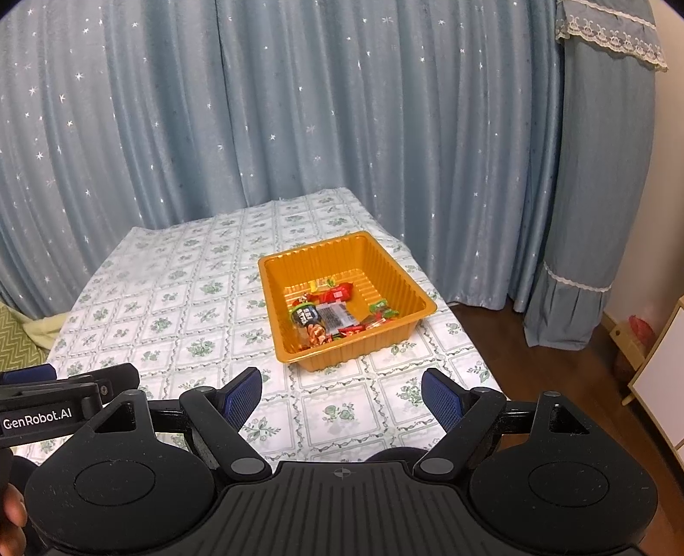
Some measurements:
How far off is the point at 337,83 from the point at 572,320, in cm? 136.6
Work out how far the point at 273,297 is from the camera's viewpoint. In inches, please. 19.7
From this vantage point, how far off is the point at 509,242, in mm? 1350
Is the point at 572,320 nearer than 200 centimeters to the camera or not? Yes
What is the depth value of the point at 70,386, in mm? 105
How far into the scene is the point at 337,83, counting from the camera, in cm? 90.8
